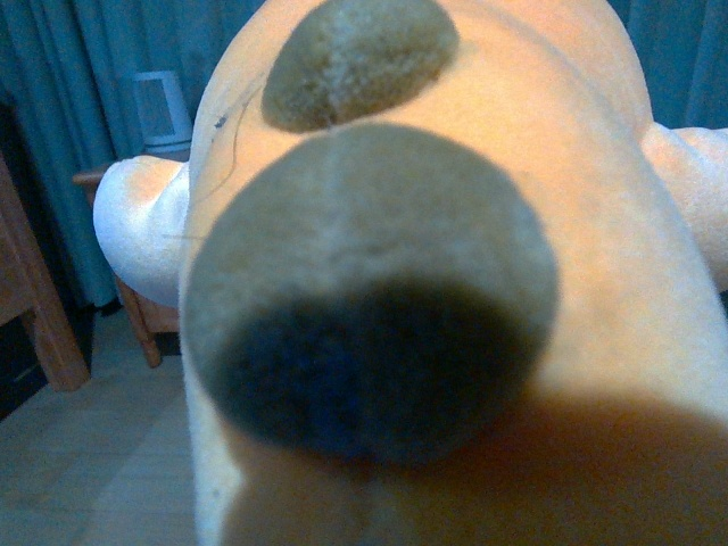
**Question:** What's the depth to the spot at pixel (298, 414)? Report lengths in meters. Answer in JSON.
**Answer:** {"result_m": 0.066}

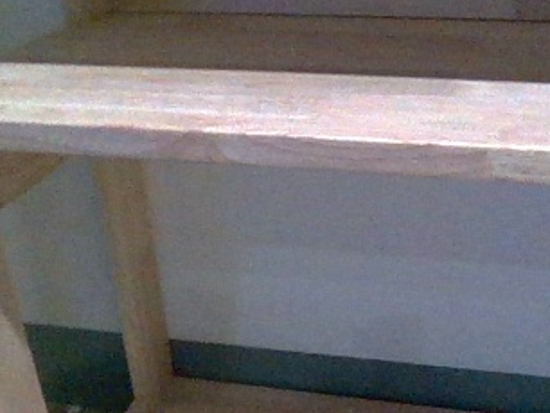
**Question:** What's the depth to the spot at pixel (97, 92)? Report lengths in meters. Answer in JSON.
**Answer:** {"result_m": 0.398}

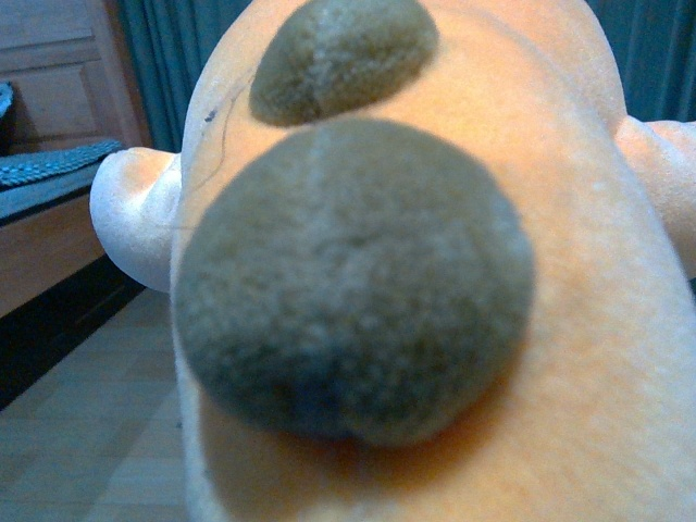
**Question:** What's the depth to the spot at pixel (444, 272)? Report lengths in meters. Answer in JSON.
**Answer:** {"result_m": 0.062}

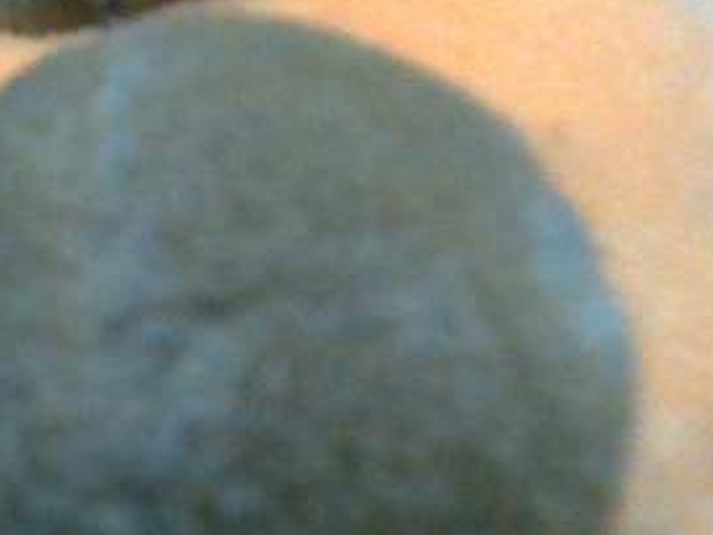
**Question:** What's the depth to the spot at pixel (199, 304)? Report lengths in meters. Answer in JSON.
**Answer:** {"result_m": 0.056}

